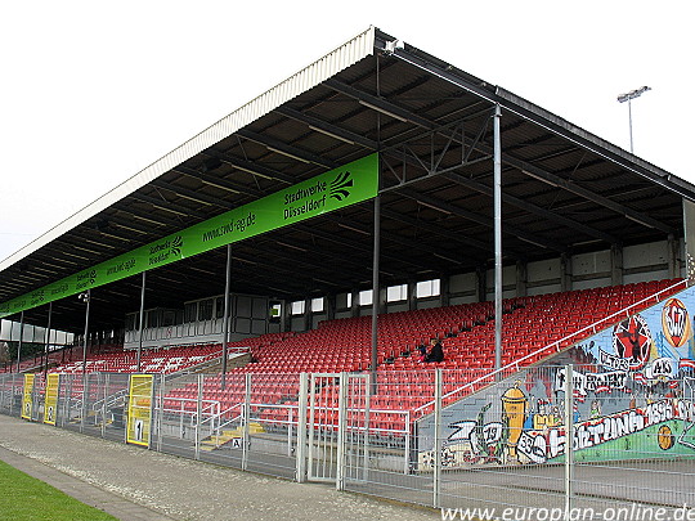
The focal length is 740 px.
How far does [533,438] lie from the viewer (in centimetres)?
781

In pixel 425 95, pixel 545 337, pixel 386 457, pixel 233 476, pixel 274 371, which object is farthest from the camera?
pixel 274 371

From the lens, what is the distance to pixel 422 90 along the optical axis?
45.9 feet

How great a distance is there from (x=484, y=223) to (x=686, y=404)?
14.9 m

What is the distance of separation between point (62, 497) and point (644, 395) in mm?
6765

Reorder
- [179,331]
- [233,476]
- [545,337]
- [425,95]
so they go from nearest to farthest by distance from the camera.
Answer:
1. [233,476]
2. [425,95]
3. [545,337]
4. [179,331]

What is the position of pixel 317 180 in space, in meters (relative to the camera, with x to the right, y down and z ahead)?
(-0.71, -1.87, 17.40)

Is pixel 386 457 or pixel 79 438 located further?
pixel 79 438

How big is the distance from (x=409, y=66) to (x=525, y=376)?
6586mm

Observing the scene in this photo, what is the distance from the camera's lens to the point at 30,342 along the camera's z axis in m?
65.1

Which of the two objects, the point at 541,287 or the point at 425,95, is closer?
the point at 425,95

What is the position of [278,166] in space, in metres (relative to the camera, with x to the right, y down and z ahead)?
(-1.75, -2.39, 18.90)

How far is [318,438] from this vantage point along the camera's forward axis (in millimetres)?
10864

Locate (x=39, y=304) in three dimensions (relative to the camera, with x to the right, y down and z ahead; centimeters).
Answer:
(-1622, 230, 3935)

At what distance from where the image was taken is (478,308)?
24.4 meters

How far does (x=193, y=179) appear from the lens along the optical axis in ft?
68.0

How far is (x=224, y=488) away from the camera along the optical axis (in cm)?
1033

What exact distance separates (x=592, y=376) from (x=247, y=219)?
13.2 meters

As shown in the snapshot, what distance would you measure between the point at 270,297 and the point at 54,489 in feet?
94.5

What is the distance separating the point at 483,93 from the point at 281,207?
22.3 feet

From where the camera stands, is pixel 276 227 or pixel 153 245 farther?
pixel 153 245

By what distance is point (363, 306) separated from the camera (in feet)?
109

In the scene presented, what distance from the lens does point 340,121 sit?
1581 cm
